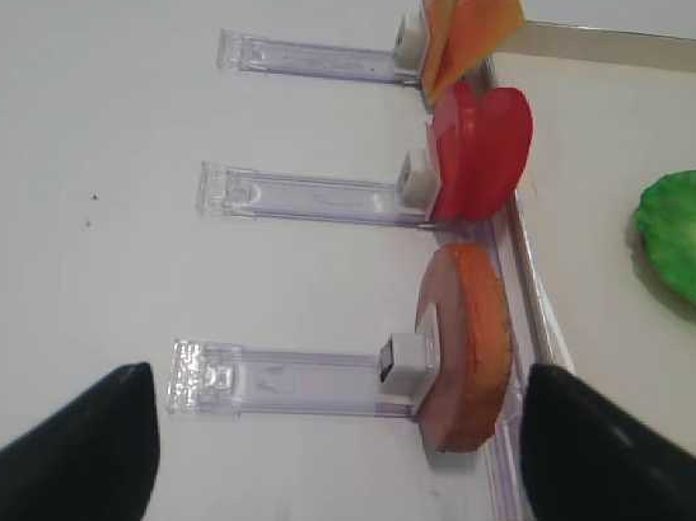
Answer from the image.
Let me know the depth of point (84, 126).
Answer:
0.40 metres
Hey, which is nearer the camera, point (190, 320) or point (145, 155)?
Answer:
point (190, 320)
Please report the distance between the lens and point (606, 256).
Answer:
0.40 metres
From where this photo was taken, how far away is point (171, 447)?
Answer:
0.30 metres
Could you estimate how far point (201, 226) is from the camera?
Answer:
0.37 metres
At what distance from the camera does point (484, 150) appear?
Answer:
0.35 metres
